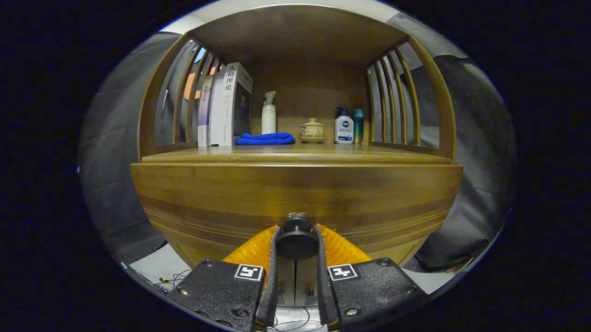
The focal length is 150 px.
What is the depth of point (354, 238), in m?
0.149
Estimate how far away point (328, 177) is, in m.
0.137
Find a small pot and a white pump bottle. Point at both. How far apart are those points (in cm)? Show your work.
Small pot: pixel (312, 128), depth ≈ 40.1 cm
White pump bottle: pixel (269, 125), depth ≈ 42.7 cm
Difference in the image plane ≈ 12.9 cm
Depth difference = 42.7 − 40.1 = 2.6 cm
Distance = √(difference in the image plane² + depth difference²) = √(12.9² + 2.6²) = 13.2 cm
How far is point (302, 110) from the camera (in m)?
0.458
